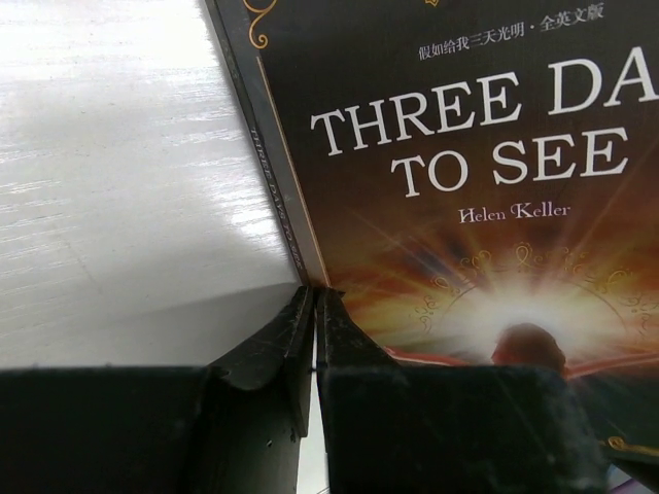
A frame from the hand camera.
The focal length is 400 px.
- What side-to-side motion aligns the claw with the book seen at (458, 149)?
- Taken left-right from the claw, the book seen at (458, 149) is located 39 millimetres to the right.
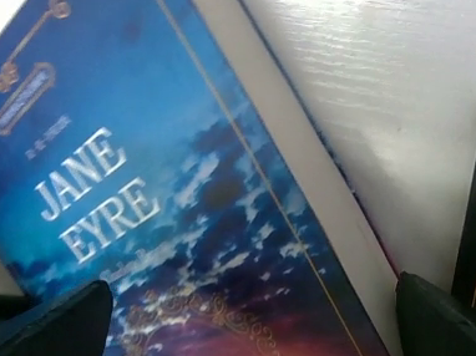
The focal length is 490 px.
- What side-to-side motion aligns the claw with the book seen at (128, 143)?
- Taken left-right from the claw, the book seen at (128, 143) is located 37 millimetres to the left.
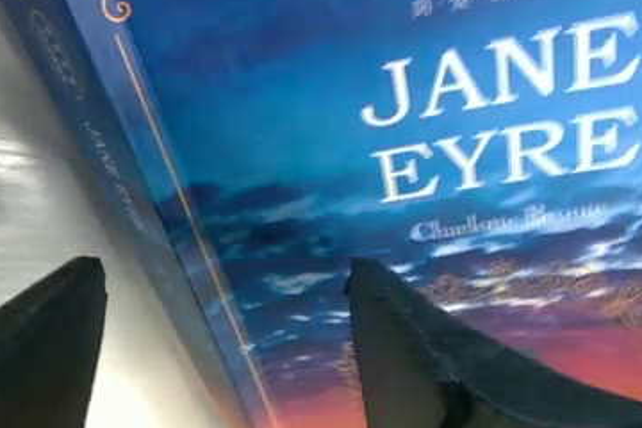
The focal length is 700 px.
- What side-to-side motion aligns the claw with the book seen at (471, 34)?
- Taken left-right from the claw, the book seen at (471, 34) is located 43 millimetres to the right.
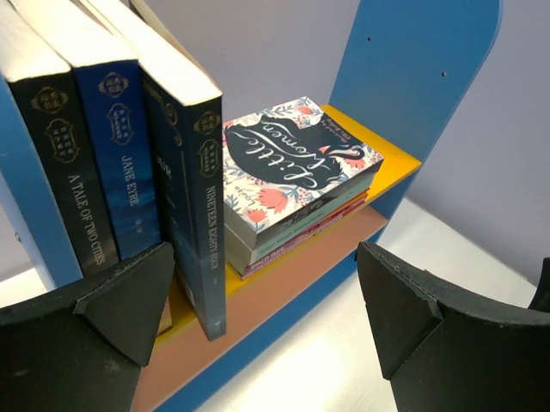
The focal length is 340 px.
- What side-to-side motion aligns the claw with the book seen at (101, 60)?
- Taken left-right from the claw, the book seen at (101, 60) is located 57 millimetres to the left.
